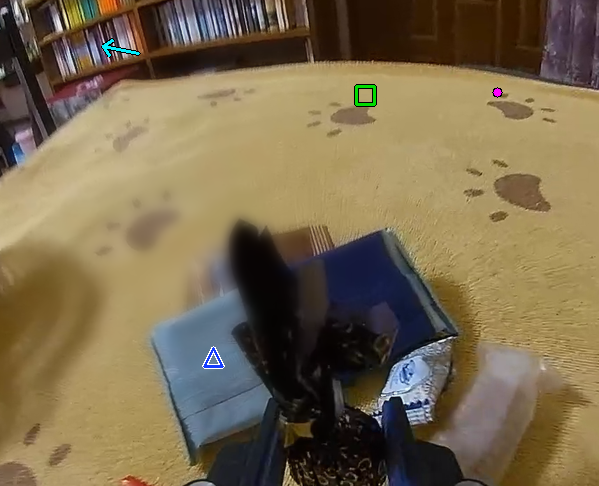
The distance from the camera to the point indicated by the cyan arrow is 1900 mm.
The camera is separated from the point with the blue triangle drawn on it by 163 mm.
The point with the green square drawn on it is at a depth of 398 mm.
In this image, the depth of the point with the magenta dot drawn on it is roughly 377 mm.
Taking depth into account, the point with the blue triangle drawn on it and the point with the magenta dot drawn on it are 369 mm apart.
